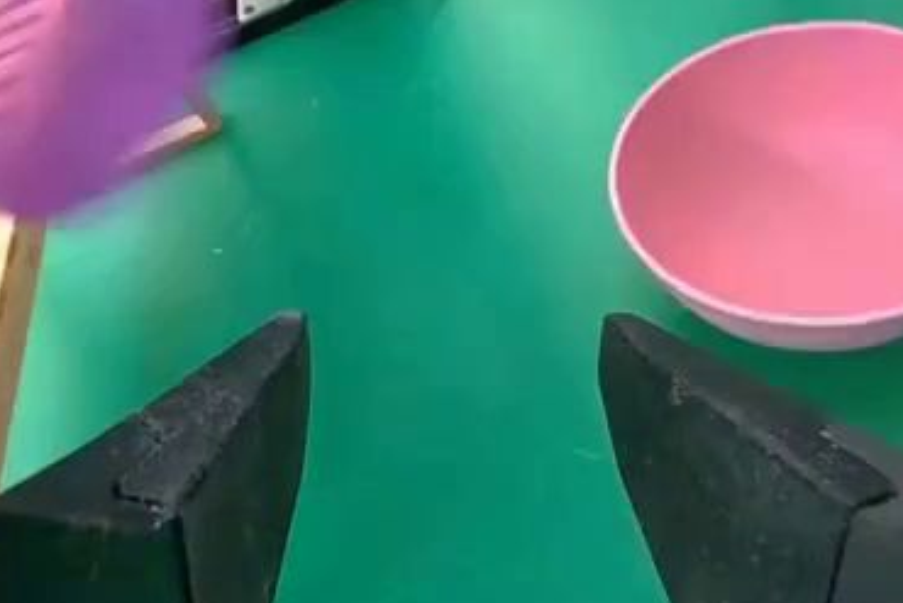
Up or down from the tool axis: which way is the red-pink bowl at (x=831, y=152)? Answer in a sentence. To aim directly at the red-pink bowl at (x=831, y=152), the end effector must shift, in its own frame, down.
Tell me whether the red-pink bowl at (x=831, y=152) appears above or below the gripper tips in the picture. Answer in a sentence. In the picture, the red-pink bowl at (x=831, y=152) is above the gripper tips.
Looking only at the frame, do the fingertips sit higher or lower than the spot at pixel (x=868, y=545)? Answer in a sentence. The fingertips are higher in the frame.
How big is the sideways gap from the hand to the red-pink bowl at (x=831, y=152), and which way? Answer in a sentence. The side-to-side move that centers the gripper on the red-pink bowl at (x=831, y=152) is 19.6 cm right.
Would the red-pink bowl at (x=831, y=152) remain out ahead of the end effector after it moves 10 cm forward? Yep
